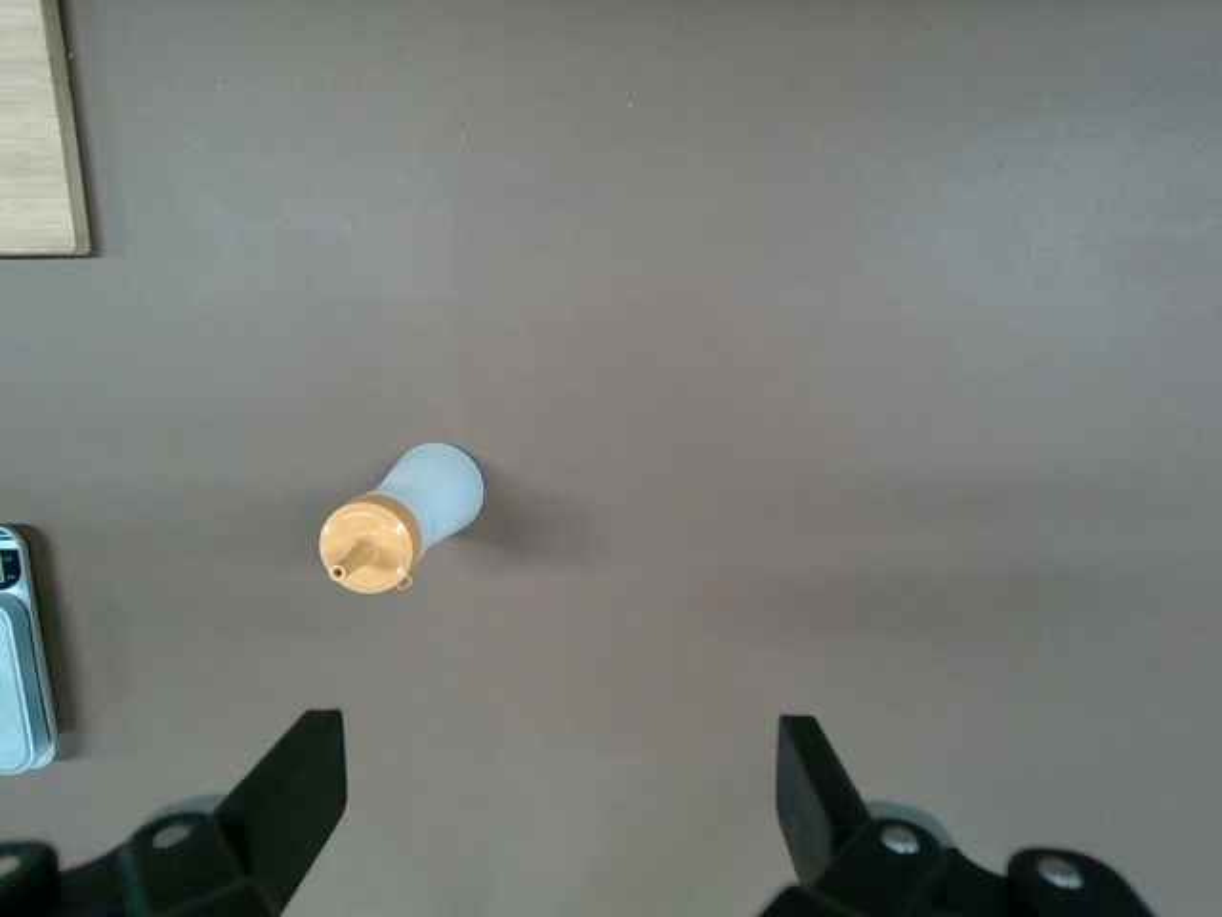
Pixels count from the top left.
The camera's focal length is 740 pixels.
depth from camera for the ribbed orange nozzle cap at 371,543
40.6 cm
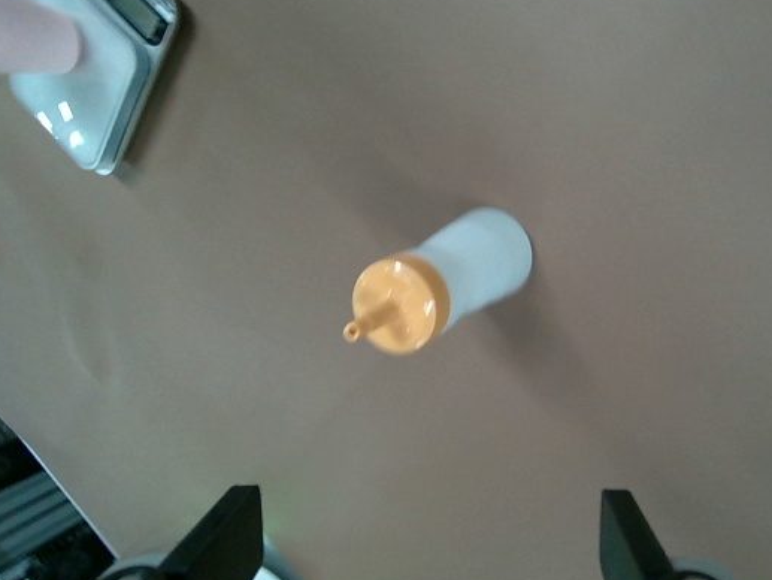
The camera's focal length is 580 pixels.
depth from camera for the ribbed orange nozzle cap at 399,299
32.3 cm
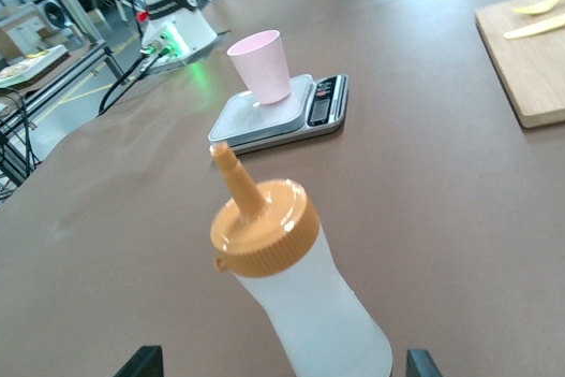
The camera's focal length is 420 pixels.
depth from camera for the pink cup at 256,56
54.6 cm
